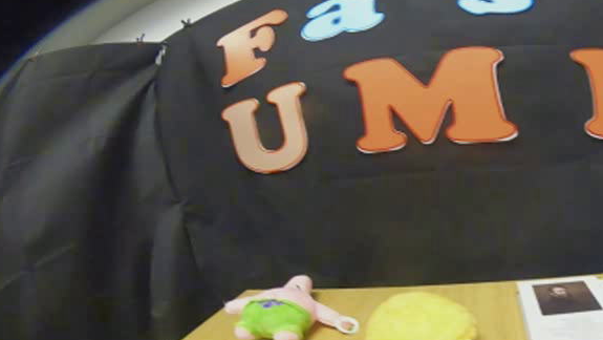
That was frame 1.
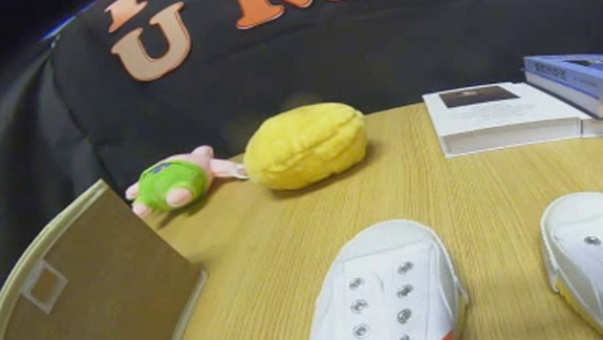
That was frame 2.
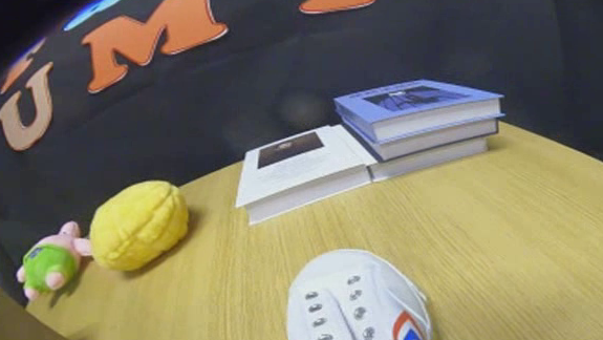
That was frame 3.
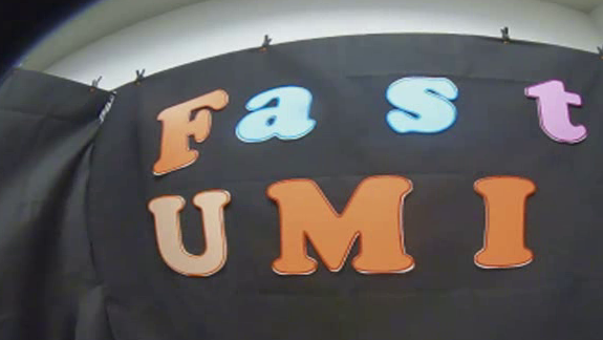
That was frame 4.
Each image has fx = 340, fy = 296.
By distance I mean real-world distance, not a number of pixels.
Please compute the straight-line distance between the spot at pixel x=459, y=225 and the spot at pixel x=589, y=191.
0.394 m

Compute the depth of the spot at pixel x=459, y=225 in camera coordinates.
0.735 m

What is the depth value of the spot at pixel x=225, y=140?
0.929 m

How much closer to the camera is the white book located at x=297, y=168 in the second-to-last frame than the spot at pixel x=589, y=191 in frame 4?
0.211 m

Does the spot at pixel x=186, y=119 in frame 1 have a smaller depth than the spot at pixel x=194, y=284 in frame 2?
No

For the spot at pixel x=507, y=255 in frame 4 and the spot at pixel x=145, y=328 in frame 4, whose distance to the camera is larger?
The spot at pixel x=145, y=328 in frame 4

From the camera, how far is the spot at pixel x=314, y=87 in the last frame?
0.905 m

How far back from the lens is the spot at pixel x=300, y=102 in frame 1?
0.847 m

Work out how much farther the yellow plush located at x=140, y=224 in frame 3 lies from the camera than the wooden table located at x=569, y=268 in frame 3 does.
0.207 m

